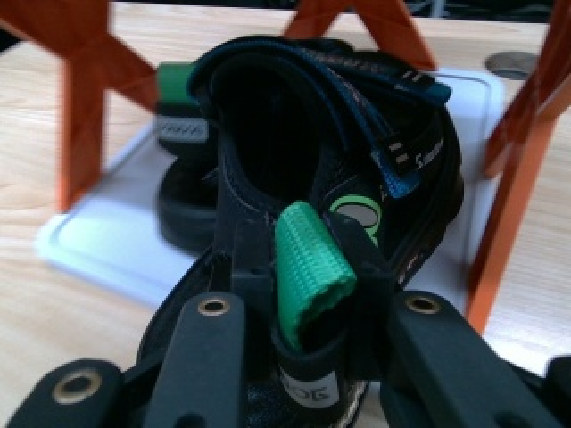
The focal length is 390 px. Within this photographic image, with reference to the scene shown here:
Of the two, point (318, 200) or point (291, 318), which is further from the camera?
point (318, 200)

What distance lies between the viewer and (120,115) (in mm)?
331

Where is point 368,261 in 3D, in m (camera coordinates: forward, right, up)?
(0.077, 0.016, -0.009)

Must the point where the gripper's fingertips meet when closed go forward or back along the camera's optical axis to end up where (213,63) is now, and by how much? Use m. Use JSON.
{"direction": "forward", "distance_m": 0.032}

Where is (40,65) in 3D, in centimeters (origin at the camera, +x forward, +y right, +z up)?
(42.1, -27.8, 16.9)

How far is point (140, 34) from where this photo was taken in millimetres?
450

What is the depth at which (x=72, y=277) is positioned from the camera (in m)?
0.217

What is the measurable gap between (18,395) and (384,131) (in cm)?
19.8

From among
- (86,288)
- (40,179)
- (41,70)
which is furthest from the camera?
(41,70)

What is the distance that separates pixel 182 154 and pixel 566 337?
0.643ft

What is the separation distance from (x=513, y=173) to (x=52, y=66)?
18.00 inches

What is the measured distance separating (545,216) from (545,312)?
62 millimetres

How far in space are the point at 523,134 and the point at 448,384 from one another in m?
0.133

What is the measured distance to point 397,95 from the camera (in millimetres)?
132

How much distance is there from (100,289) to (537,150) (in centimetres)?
21.4

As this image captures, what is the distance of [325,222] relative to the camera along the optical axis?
0.312 ft

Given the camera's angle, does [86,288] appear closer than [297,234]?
No

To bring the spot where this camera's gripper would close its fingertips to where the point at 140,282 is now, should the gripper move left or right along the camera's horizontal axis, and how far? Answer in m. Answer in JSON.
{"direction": "left", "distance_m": 0.079}

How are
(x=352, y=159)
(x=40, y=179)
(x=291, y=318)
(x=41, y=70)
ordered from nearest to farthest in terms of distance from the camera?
(x=291, y=318), (x=352, y=159), (x=40, y=179), (x=41, y=70)

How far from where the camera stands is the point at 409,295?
74 mm

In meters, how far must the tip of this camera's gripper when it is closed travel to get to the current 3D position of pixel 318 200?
0.021

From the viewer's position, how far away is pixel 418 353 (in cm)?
6.0

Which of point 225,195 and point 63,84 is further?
point 63,84

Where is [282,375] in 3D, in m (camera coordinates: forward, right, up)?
(0.074, -0.001, -0.031)

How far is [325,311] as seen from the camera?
0.073 metres

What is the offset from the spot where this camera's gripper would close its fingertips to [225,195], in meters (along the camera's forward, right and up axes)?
(0.028, -0.024, 0.013)

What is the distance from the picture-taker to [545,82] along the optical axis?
0.475 ft
